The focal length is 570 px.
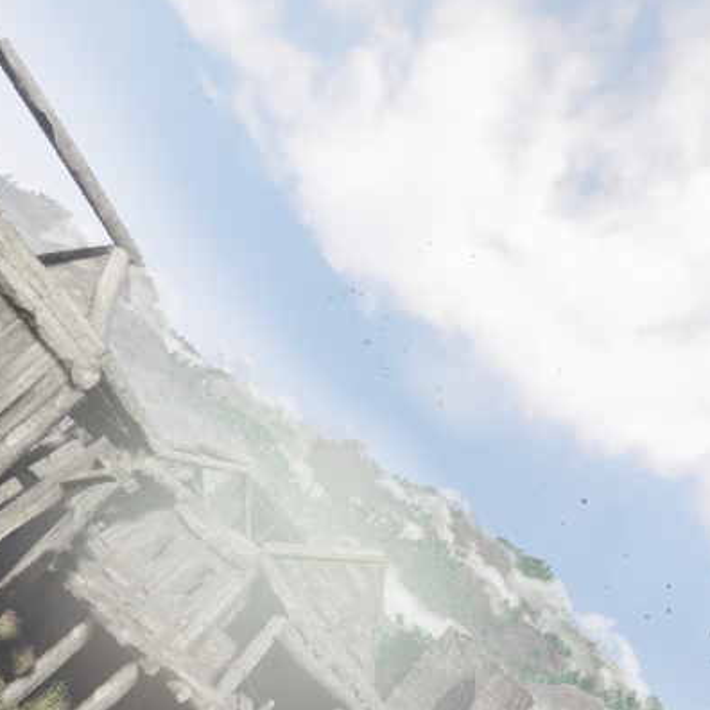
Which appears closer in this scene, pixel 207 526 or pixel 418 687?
pixel 207 526

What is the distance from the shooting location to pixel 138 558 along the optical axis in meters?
17.4

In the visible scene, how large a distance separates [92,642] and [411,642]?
28949 mm

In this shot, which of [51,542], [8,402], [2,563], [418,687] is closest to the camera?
[8,402]

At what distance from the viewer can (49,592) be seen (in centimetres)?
1744

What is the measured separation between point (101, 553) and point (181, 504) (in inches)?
105

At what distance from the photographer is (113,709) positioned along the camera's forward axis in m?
13.2

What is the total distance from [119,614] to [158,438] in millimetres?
4089

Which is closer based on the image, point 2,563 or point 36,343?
point 36,343

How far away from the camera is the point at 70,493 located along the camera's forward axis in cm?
2170

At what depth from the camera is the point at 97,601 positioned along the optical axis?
41.3 ft

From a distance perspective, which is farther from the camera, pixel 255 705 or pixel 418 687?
pixel 418 687

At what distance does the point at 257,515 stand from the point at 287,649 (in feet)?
93.8

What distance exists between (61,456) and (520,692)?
25.4 metres

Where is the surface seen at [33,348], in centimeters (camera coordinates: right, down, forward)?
(-561, 1, 1094)

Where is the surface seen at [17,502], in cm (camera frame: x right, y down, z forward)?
(-511, 235, 918)

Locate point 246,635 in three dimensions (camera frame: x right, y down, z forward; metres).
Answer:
(-3.01, 7.99, 15.70)

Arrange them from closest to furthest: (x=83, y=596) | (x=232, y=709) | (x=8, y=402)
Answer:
(x=8, y=402)
(x=83, y=596)
(x=232, y=709)

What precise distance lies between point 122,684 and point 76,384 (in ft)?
19.2

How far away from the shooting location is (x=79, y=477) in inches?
362

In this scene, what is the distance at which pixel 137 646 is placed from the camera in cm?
1093

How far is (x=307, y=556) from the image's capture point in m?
17.0

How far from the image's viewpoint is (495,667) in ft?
97.1
